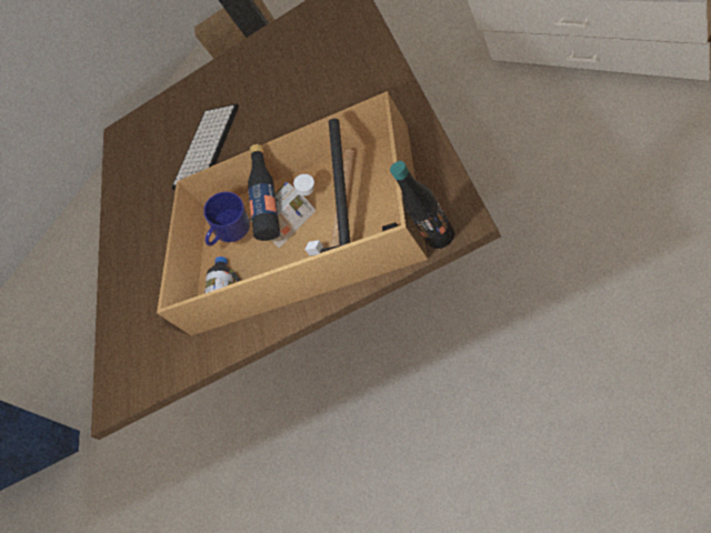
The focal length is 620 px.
Comparing how far the mug at (224,214) and the keyboard at (207,141) are from the camera, the farther is the keyboard.
The camera is separated from the bottle at (262,198) by 1.4 metres.
The surface at (324,259) appears at a camera distance of 1.2 metres.
Measured from the camera, the hammer at (339,184) is 1.3 metres away.
From the camera's viewpoint, the farther of the surface at (162,184) and the surface at (644,401) is the surface at (162,184).
